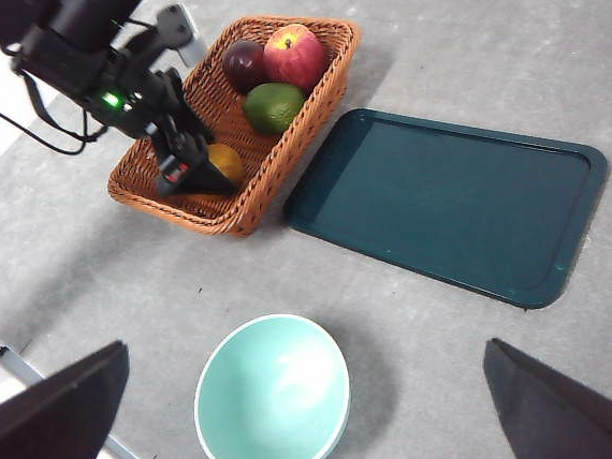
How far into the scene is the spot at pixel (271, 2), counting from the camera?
29 inches
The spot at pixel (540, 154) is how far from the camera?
17 inches
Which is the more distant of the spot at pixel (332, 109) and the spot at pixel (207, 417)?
The spot at pixel (332, 109)
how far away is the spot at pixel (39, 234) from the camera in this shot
24 inches
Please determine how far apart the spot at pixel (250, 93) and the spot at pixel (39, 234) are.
13 inches
